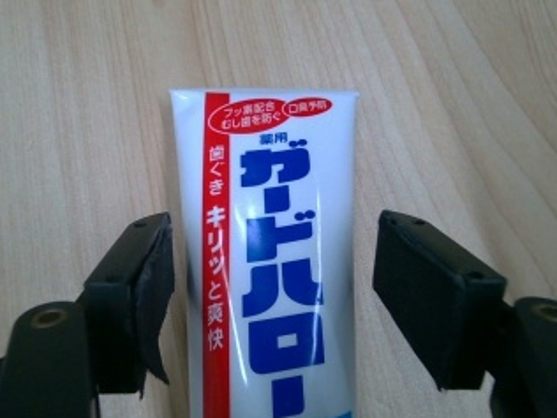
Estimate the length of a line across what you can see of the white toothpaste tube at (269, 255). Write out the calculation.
Actual span ≈ 4.3 cm
Opposite edges: (187, 255), (351, 255)
Span in the image = 351 - 187 = 164 px
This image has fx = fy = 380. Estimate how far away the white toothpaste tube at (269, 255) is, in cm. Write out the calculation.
Depth = focal length × actual span / span in the image = 380 × 4.3 / 164 = 10.0 cm
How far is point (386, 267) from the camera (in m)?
0.091
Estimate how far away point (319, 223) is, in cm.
10.1
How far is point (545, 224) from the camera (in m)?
0.132
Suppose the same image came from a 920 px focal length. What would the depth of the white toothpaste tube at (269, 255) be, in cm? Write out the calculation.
Depth = focal length × actual span / span in the image = 920 × 4.3 / 164 = 24.1 cm
